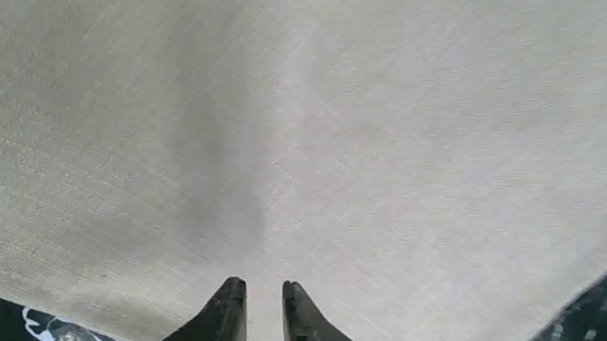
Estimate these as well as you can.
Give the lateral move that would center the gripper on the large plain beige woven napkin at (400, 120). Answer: 45 mm to the right
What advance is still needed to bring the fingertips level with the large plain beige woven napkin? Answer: 55 mm
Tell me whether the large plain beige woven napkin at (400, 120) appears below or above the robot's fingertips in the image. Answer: above
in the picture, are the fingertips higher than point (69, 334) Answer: yes
